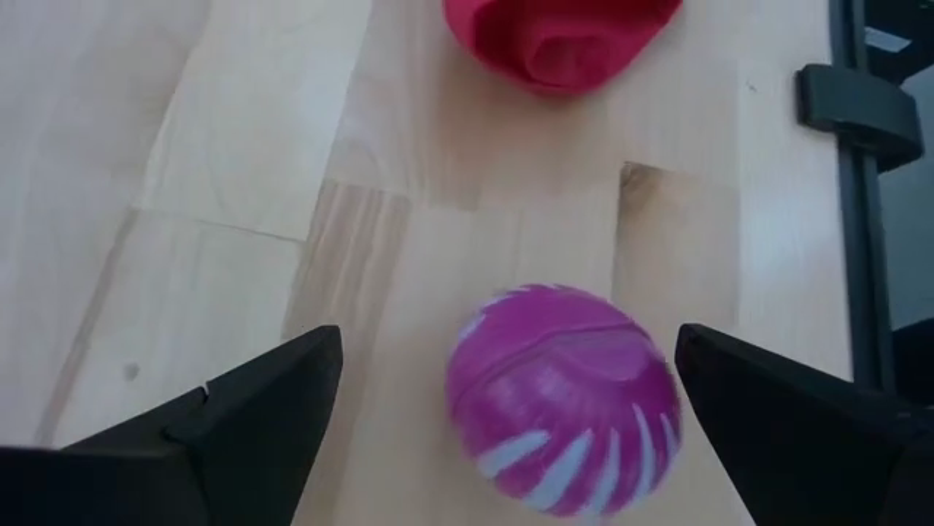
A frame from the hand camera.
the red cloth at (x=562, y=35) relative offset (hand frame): right 0.6 in / up 2.8 in / forward 1.6 in
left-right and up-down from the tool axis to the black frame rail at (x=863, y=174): right 5.7 in / up 1.0 in
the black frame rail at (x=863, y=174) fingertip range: 6.8 in
